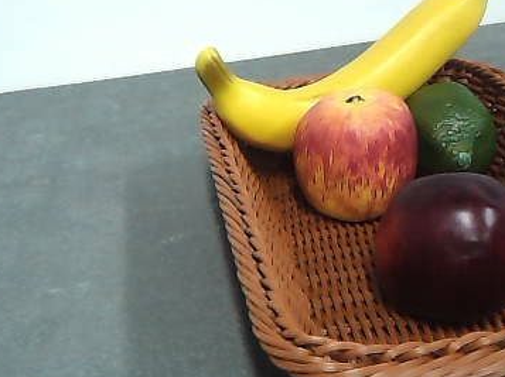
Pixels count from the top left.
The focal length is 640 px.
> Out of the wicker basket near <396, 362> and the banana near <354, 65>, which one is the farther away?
the banana
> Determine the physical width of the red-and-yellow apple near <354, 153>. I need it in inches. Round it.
3 in
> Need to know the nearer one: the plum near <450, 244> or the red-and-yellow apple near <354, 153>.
the plum
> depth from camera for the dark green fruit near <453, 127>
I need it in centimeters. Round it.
37 cm
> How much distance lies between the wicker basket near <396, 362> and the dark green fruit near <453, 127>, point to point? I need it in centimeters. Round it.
21 cm
